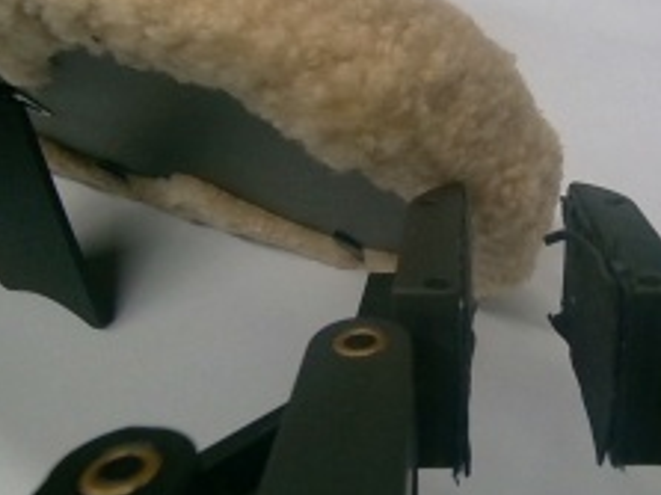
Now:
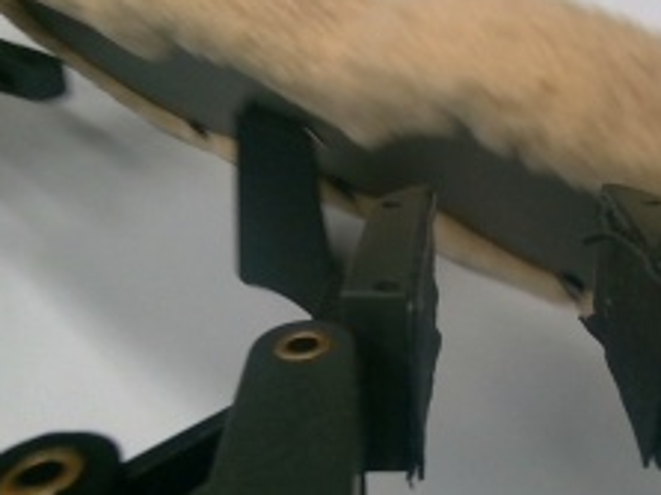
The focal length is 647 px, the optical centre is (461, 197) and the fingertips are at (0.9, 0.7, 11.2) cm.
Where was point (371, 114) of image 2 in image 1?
out of view
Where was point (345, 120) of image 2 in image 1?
out of view
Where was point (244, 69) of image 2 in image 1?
out of view
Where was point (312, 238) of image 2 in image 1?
[57, 226]
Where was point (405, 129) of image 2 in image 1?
[30, 53]
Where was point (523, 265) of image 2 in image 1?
[300, 229]
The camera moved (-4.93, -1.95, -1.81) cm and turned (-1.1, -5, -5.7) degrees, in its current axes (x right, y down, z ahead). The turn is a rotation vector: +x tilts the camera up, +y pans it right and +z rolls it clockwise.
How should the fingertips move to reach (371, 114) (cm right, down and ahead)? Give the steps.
In image 1: out of view, so can't triangulate
Depth ≈ 13.5 cm
Right of the camera = (x - centre x) * depth / focal length = (371 - 461) * 13.5 / 647 = -1.9 cm
Down from the camera = (y - centre y) * depth / focal length = (114 - 197) * 13.5 / 647 = -1.7 cm
From the fingertips = (right, down, depth) - fingertips = (-1.9, -1.7, 13.5) - (0.9, 0.7, 11.2) = (-2.8, -2.4, 2.3) cm
Between the fingers? no
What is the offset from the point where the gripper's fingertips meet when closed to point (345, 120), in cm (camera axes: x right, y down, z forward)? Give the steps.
In image 1: out of view, so can't triangulate
Depth ≈ 14.3 cm
Right of the camera = (x - centre x) * depth / focal length = (345 - 461) * 14.3 / 647 = -2.6 cm
Down from the camera = (y - centre y) * depth / focal length = (120 - 197) * 14.3 / 647 = -1.7 cm
From the fingertips = (right, down, depth) - fingertips = (-2.6, -1.7, 14.3) - (0.9, 0.7, 11.2) = (-3.5, -2.4, 3.1) cm
Between the fingers? no
